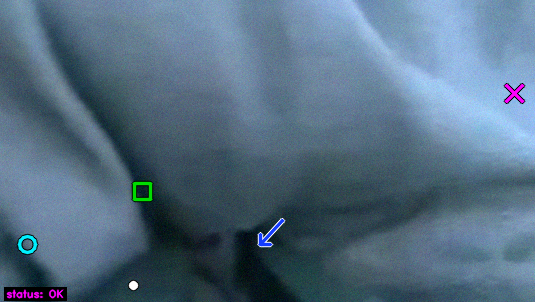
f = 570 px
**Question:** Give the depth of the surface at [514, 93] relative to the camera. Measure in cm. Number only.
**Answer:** 12.6

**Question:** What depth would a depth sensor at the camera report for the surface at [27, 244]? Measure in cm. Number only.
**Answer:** 8.0

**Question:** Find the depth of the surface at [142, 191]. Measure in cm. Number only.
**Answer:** 9.5

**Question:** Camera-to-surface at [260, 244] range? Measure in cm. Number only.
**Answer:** 9.9

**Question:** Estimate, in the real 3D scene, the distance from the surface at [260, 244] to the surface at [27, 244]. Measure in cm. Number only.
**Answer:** 4.0

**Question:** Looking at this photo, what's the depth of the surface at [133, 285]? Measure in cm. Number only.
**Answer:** 7.8

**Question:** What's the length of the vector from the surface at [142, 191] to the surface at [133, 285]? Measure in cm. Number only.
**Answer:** 2.1

